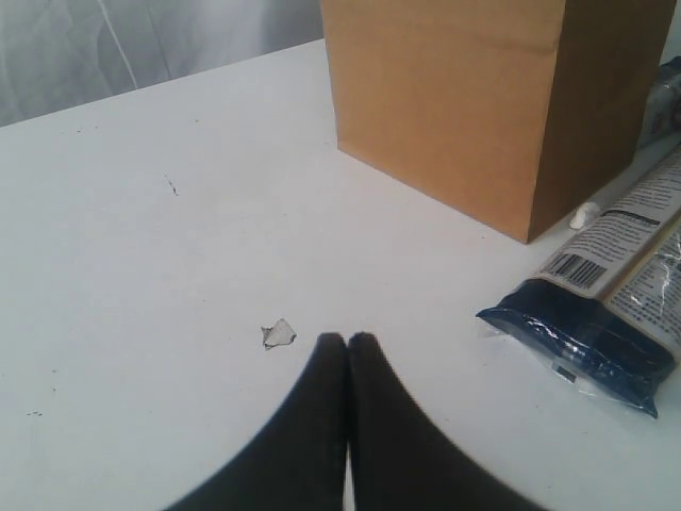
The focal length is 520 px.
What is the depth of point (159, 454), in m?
0.268
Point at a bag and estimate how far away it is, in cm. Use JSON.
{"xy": [480, 96], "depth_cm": 32.4}
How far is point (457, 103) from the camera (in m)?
0.342
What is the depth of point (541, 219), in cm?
35.6
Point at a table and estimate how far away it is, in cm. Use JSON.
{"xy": [160, 266], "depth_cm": 38.7}
